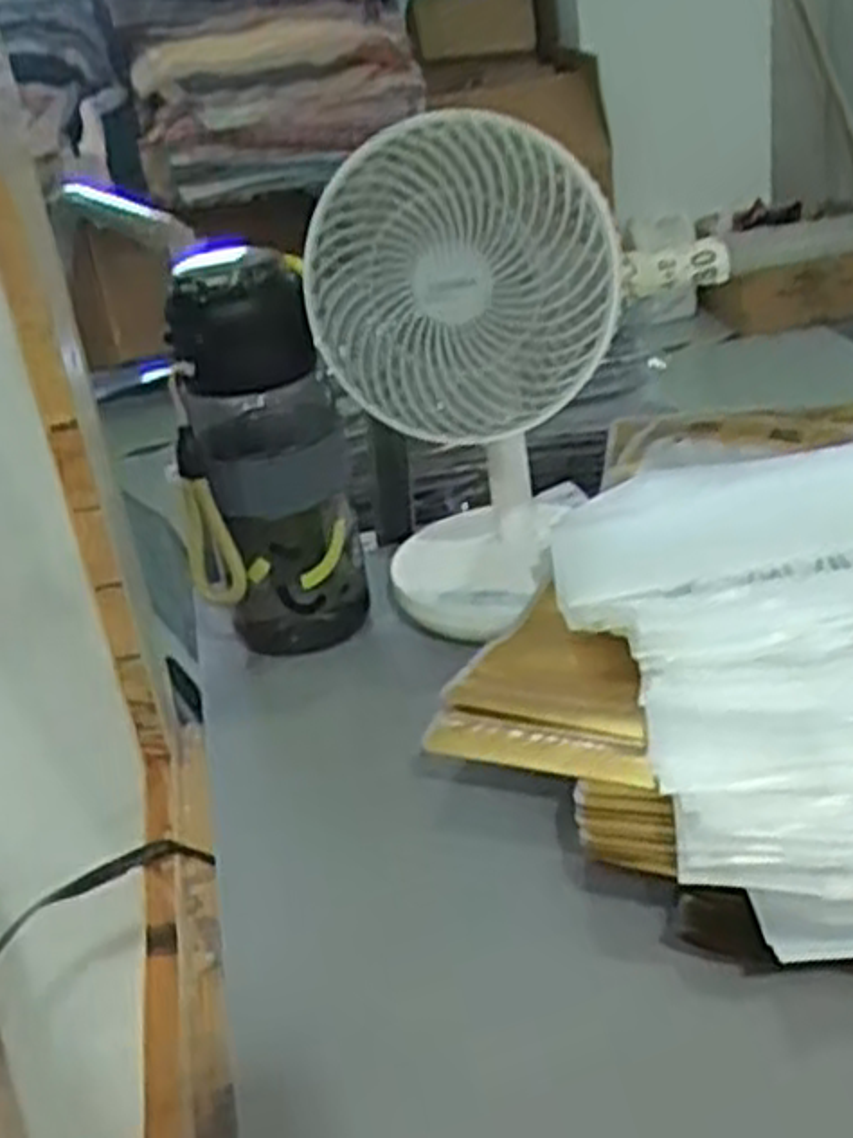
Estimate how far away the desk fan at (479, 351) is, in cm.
67.1
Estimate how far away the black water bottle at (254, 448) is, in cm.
68.2
